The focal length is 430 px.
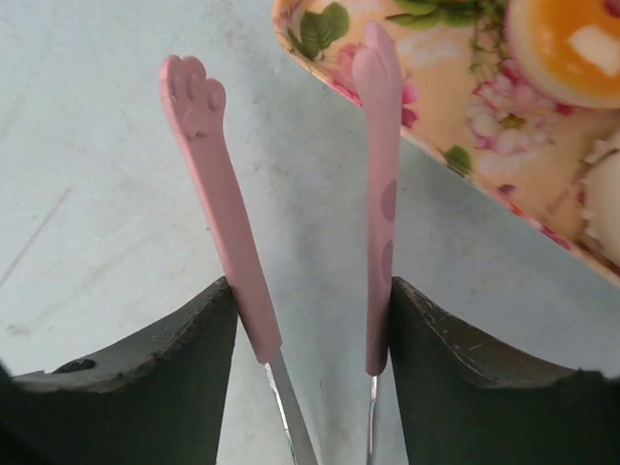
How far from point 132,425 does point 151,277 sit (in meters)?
0.123

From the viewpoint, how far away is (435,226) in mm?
181

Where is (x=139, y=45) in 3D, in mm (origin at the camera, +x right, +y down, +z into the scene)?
(-72, -79, 183)

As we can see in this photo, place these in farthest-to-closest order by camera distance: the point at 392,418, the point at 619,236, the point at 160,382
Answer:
the point at 392,418 > the point at 619,236 > the point at 160,382

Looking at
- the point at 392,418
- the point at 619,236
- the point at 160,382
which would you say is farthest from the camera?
the point at 392,418

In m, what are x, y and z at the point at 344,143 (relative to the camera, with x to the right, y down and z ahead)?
(0.015, -0.037, 0.182)

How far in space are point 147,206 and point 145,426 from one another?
0.127m

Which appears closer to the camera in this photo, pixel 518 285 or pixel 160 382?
pixel 160 382

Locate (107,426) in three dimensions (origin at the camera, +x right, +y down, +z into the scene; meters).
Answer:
(-0.026, 0.025, 0.055)

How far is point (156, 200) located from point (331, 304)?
84 mm

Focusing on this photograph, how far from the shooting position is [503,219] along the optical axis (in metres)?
0.182

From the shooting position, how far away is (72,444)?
0.170ft

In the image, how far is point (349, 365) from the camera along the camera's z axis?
0.580 feet

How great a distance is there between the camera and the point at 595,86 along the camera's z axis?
0.492ft

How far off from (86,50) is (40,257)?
0.290 ft

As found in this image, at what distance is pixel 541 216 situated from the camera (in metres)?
0.178

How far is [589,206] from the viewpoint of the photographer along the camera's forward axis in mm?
165

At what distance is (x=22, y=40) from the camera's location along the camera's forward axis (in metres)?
0.182

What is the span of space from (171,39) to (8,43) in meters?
0.069

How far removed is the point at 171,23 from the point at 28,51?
0.201 feet

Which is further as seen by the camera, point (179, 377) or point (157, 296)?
point (157, 296)

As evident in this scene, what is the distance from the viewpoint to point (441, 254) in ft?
0.591
